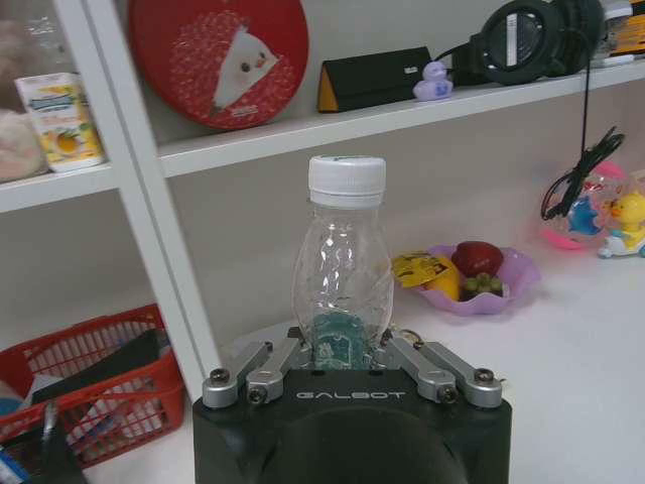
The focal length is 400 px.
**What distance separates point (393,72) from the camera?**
Maybe 54.9 centimeters.

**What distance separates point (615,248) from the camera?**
Maybe 72.6 centimeters.

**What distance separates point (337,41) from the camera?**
Maybe 59.1 centimeters.

